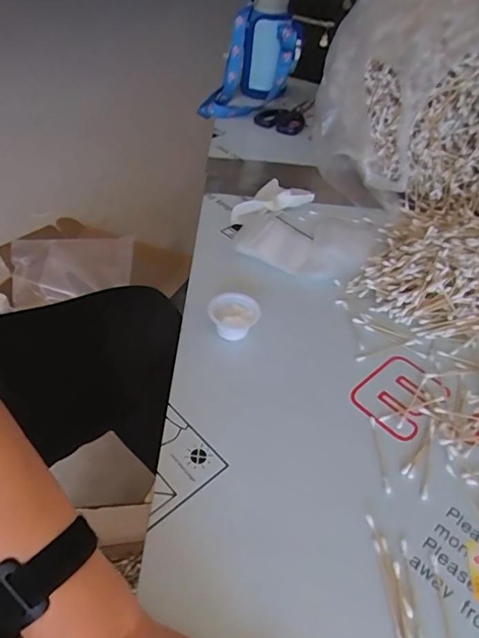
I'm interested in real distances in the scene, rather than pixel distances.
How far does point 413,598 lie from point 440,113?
0.583m

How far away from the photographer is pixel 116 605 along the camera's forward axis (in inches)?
10.99

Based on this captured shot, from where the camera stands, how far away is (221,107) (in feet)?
2.983

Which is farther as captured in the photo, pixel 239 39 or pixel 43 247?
pixel 43 247

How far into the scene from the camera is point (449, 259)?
54.1 cm

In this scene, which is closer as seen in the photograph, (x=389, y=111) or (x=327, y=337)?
(x=327, y=337)

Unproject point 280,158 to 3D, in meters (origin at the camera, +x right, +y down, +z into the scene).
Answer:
(0.070, -0.272, 0.815)

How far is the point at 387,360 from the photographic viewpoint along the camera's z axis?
1.669 feet

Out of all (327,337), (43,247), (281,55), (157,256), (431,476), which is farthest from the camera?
(157,256)

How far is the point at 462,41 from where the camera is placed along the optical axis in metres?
0.678

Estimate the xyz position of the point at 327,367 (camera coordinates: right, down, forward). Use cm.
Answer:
(9.0, 5.0, 49.4)

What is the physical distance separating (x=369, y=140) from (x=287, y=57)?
0.418 metres

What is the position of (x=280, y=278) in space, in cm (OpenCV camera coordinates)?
(5.0, -4.9, 58.8)

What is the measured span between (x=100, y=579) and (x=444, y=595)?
24.7 centimetres

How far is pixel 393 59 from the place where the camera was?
0.659 m

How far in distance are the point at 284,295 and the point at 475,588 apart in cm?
33.1

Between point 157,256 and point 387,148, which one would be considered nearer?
point 387,148

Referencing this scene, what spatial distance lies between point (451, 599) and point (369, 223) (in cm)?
46.9

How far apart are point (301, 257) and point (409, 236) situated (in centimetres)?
15.4

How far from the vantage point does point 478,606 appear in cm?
35.1

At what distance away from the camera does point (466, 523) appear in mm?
391

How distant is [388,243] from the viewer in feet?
2.099

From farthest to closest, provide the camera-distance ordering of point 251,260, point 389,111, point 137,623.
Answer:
point 389,111
point 251,260
point 137,623
